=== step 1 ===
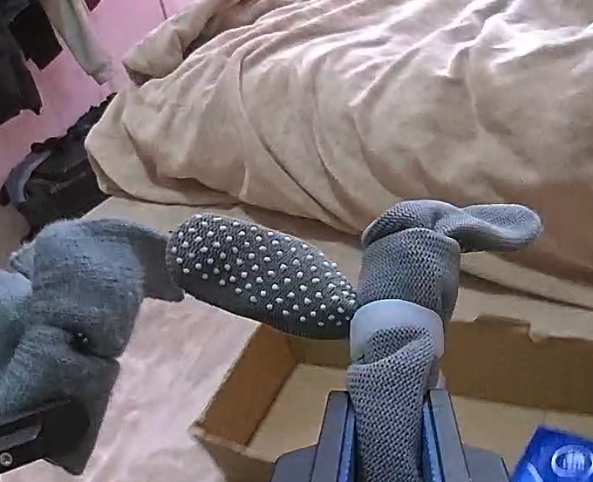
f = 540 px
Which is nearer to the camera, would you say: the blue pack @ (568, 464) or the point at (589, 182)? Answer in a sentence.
The blue pack @ (568, 464) is closer.
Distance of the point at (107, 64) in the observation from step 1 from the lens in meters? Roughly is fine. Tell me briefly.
Depth: 1.61 meters.
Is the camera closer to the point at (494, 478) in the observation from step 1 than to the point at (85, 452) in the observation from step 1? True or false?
true
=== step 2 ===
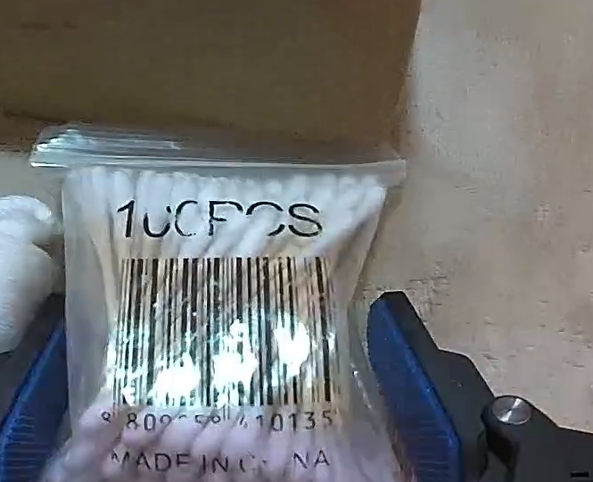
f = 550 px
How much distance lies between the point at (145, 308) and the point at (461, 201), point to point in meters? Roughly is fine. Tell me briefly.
Roughly 0.08 meters in a straight line.
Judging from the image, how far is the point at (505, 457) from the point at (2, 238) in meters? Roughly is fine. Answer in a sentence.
The distance is about 0.10 meters.
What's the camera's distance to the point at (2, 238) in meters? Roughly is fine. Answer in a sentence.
It's about 0.10 meters away.
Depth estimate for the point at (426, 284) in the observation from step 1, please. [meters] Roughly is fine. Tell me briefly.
Around 0.13 meters.
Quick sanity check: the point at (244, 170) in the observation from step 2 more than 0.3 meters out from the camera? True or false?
false
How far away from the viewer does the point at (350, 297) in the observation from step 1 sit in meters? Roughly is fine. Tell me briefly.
Around 0.14 meters.
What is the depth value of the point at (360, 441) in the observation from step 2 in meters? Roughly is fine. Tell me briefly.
Roughly 0.10 meters.
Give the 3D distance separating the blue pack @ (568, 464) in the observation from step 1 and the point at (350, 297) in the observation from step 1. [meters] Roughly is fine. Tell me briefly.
About 0.21 meters, straight-line.
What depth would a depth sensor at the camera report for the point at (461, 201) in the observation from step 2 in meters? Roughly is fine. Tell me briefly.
About 0.14 meters.
